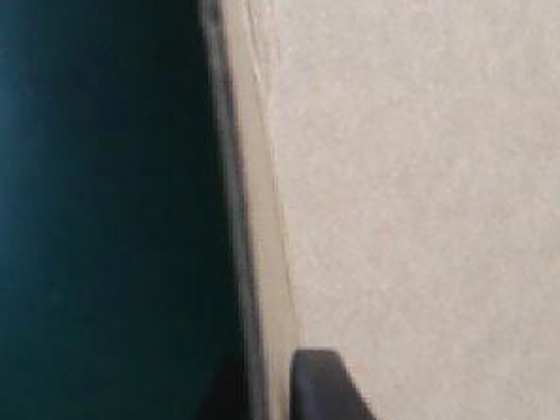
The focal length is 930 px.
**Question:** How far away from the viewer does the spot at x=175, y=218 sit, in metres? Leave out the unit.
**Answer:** 0.203

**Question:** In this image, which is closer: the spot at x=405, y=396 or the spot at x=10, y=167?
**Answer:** spot at x=10, y=167

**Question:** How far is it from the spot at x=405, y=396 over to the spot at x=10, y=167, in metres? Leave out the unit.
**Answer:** 0.103

